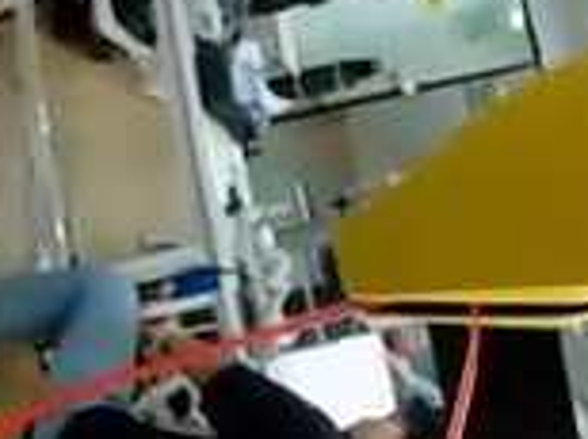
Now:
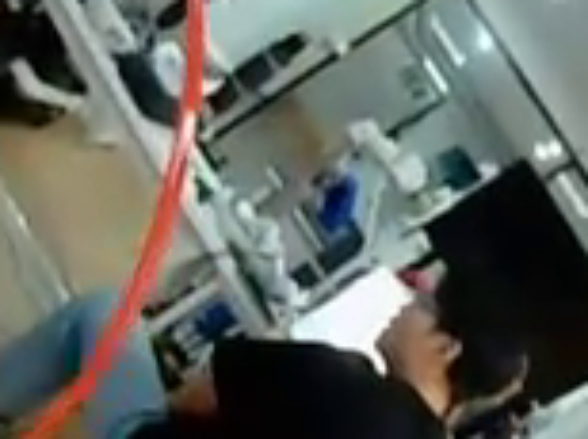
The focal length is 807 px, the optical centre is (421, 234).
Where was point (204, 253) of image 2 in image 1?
[213, 265]
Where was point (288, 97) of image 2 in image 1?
[340, 112]
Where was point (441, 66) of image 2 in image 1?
hidden
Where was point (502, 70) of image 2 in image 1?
hidden
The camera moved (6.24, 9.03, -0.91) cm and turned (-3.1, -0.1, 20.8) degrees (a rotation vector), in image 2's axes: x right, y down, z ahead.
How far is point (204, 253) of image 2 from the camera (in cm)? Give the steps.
Match in image 1: (213, 265)
Lens distortion: too large to triangulate
Depth ~ 173.8 cm
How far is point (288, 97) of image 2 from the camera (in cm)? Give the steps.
Match in image 1: (340, 112)
Lens distortion: small
Without the rotation = (340, 112) rotated by (3.1, 0.1, -20.8) degrees = (294, 105)
Disparity in y = 105 - 97 = 8 px, too small to triangulate
Depth ~ 574.6 cm
